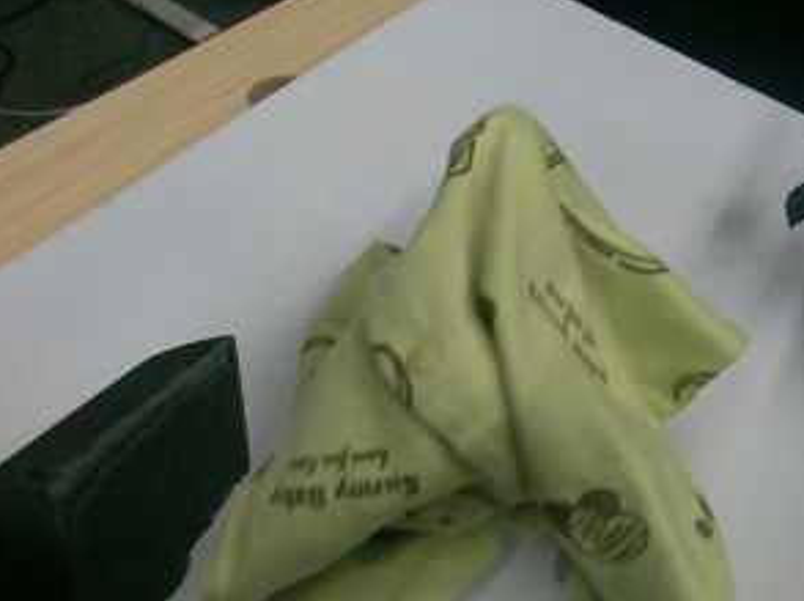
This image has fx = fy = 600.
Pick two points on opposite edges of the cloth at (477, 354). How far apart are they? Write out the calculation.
Real span ~ 17.7 cm
Opposite edges: (471, 586), (484, 117)
Span in pixels = sqrt((484 - 471)**2 + (586 - 117)**2) = 469 px
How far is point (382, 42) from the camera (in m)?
0.44
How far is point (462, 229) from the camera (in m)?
0.19
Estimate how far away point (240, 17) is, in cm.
150.1
